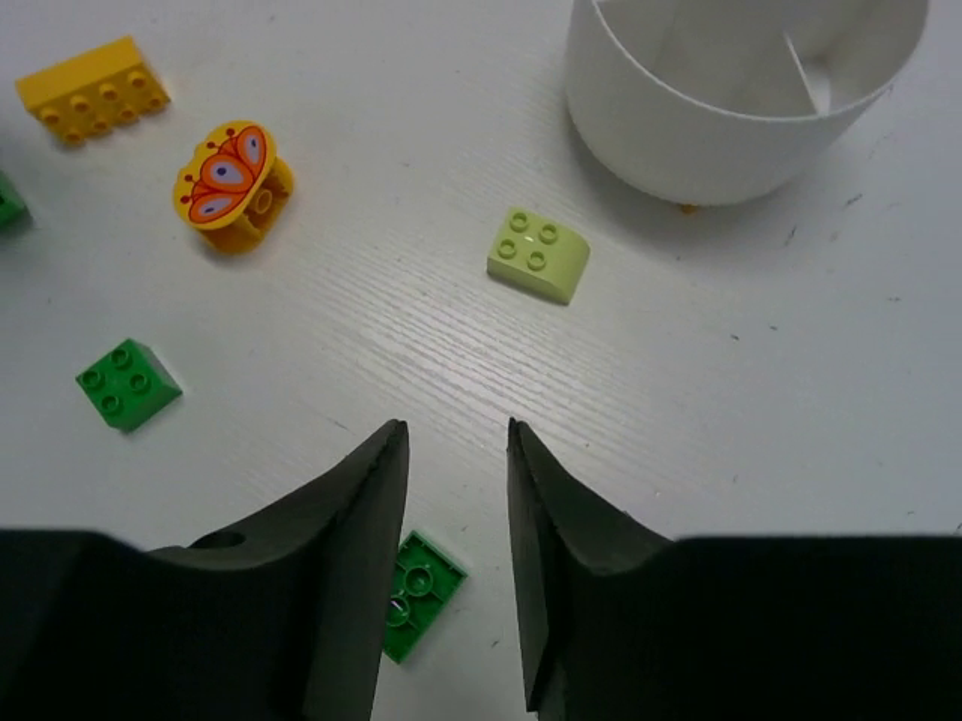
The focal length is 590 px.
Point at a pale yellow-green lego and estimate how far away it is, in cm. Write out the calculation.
Pixel: (538, 256)
Edge pixels: (496, 237), (580, 273)
Span in pixels = sqrt((580 - 496)**2 + (273 - 237)**2) = 91 px
Real span ~ 4.8 cm
Distance = focal length * real span / span in pixels = 590 * 4.8 / 91 = 31.1 cm
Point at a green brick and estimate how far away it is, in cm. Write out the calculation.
Pixel: (128, 386)
Edge pixels: (106, 356), (151, 416)
Span in pixels = sqrt((151 - 106)**2 + (416 - 356)**2) = 75 px
Real span ~ 3.5 cm
Distance = focal length * real span / span in pixels = 590 * 3.5 / 75 = 27.5 cm
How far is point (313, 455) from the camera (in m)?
0.293
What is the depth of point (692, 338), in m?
0.308
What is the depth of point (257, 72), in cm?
34.3
